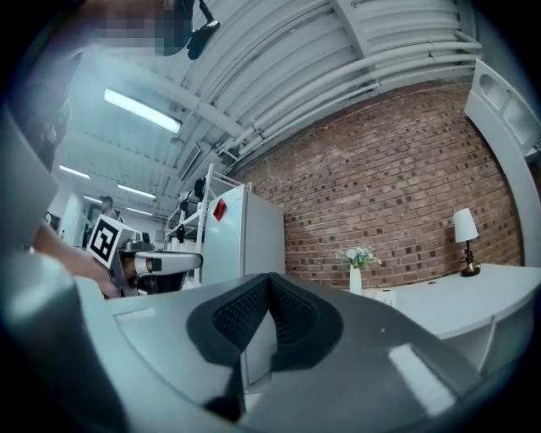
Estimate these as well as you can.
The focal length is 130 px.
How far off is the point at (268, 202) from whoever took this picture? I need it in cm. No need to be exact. About 109 centimetres.
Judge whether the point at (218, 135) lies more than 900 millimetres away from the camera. Yes.
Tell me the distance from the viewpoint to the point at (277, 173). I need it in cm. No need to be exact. About 154 centimetres.
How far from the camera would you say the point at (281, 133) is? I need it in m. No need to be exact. About 1.45 metres.
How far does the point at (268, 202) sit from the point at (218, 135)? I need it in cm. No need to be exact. About 169 centimetres.
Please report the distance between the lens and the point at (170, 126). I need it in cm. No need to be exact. About 117 centimetres.
